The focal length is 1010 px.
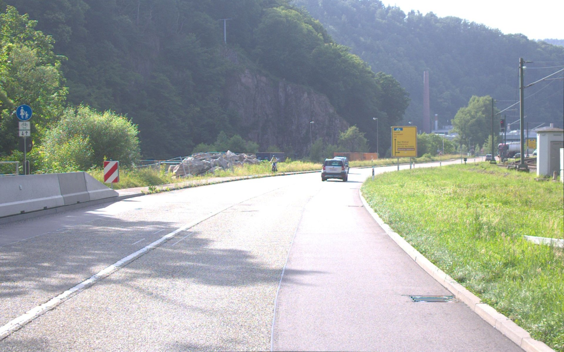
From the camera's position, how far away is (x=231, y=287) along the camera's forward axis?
12.1m

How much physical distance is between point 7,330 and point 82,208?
1943 cm

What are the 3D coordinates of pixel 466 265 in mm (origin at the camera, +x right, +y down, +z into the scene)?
(2412, 1194, 13037)

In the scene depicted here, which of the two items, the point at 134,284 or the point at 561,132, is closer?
the point at 134,284

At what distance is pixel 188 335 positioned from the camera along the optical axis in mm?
8761

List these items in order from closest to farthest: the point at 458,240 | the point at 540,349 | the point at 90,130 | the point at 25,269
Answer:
the point at 540,349, the point at 25,269, the point at 458,240, the point at 90,130

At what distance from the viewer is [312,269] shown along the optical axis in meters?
14.0

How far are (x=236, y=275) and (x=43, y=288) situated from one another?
268 centimetres

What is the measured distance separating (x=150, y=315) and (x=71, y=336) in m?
1.38

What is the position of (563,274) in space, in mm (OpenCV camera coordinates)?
(3141, 1124, 11163)

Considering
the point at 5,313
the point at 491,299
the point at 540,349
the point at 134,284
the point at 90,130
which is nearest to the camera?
the point at 540,349

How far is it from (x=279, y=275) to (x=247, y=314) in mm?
3536

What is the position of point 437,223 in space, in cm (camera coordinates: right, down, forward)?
(317, 102, 2027)

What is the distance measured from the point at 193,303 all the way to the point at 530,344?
12.8 ft

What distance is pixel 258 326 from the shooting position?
9.23m

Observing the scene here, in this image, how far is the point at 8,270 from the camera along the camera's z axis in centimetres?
1336

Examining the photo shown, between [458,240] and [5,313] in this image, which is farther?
[458,240]

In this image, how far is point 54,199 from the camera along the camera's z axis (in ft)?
84.2

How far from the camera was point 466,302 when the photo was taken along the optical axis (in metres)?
11.0

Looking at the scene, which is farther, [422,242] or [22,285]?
[422,242]

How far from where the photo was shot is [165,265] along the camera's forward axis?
14.2m

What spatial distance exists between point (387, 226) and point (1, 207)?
28.2 ft

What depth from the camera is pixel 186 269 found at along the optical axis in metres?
13.9
